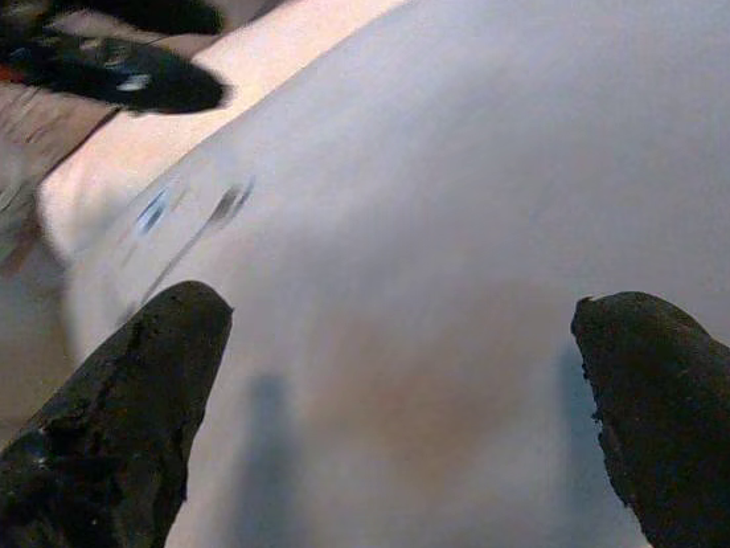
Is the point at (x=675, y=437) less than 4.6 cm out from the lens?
No
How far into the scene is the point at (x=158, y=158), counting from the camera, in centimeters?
42 cm
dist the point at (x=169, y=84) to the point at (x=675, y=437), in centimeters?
17 cm
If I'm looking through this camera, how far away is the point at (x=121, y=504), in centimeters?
6 cm
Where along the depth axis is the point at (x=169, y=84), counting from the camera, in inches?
7 in
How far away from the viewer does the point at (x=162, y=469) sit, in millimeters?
70 mm
